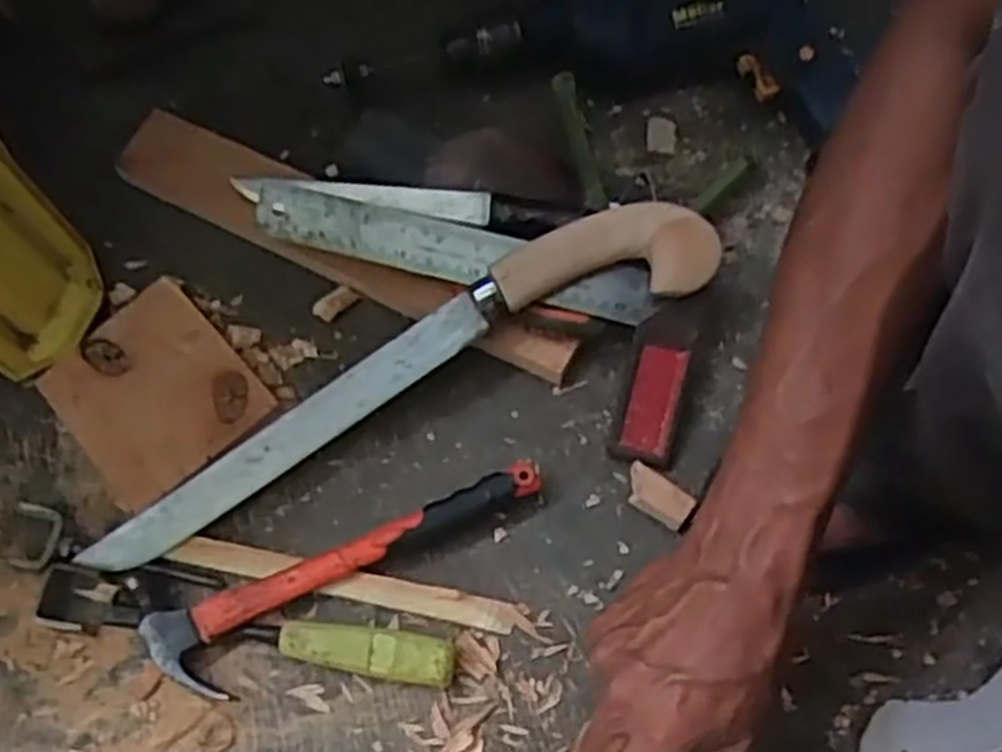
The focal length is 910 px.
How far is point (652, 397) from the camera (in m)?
0.586
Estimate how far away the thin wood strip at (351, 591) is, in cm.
57.6
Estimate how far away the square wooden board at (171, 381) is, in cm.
61.4
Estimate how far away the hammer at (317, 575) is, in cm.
57.3
